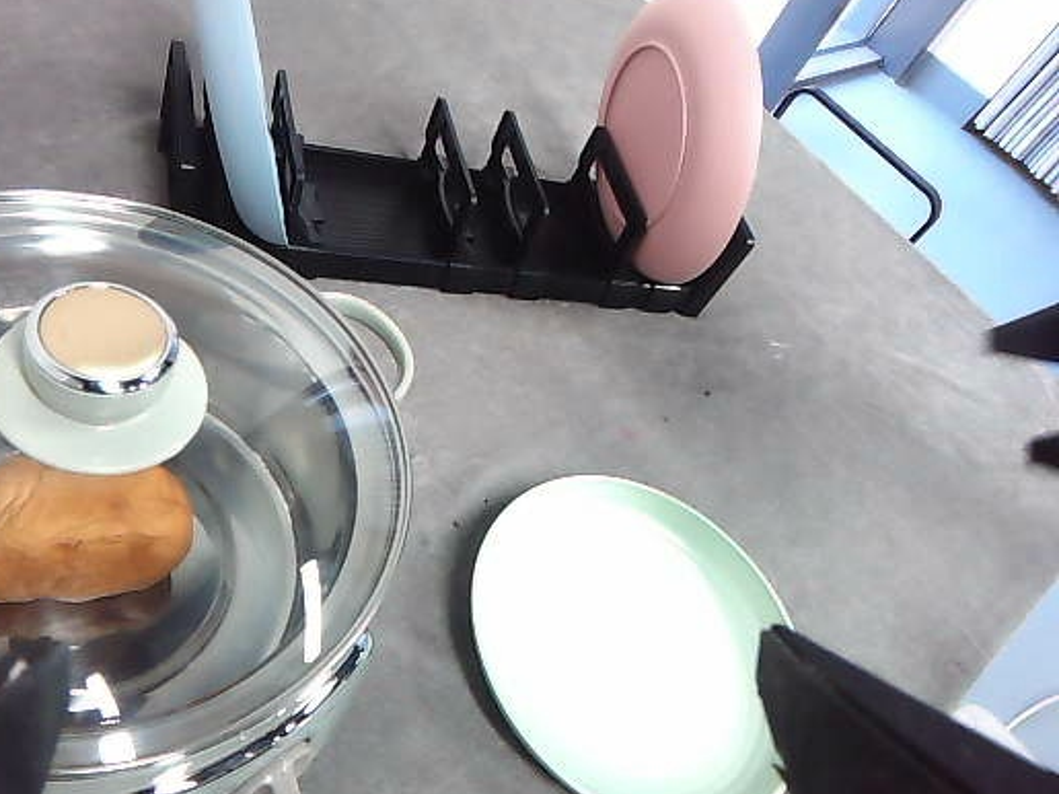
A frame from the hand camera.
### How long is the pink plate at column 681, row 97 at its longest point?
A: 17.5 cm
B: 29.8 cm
A: 17.5 cm

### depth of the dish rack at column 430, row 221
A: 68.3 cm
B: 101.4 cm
A: 68.3 cm

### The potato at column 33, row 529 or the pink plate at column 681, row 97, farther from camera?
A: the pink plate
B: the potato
A: the pink plate

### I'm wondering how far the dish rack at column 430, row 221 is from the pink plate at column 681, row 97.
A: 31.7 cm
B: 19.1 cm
B: 19.1 cm

